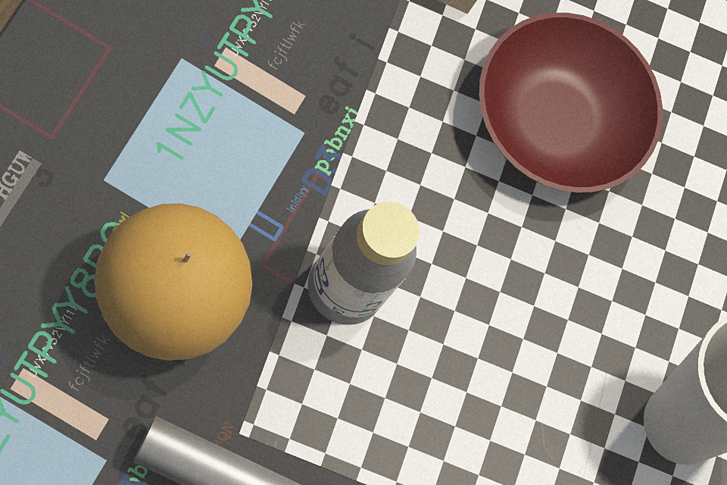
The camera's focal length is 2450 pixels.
Question: Find the depth of the bottle seen at (x=364, y=263). I need it in feet. Return JSON.
Answer: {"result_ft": 4.1}

Question: Estimate how far from the lens point (x=670, y=439) is. I need it in feet. Return JSON.
Answer: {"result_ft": 4.3}

Question: Work out how far the bowl seen at (x=570, y=102) is from the camera's viewpoint. I need it in feet. Return JSON.
Answer: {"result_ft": 4.6}

Question: What's the range from the camera to point (x=321, y=225)? I need it in feet. Return JSON.
Answer: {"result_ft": 4.4}

Question: Work out how far point (x=537, y=280) is from the camera's viewpoint. I need it in feet. Return JSON.
Answer: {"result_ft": 4.5}

Question: How far is it from the bowl seen at (x=570, y=102) over to the bottle seen at (x=364, y=263)? I need it in feet. Return JSON.
Answer: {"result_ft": 0.7}

Question: how far away is point (x=561, y=364) from the camera in this shot
I need it in feet. Return JSON.
Answer: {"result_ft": 4.5}

